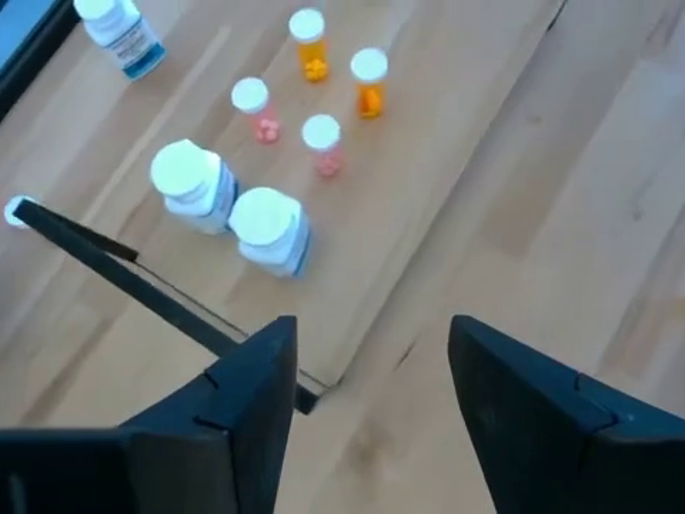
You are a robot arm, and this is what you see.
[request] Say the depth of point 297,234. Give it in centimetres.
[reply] 32.1 centimetres
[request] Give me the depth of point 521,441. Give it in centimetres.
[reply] 7.2 centimetres
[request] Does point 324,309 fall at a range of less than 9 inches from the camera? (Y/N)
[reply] N
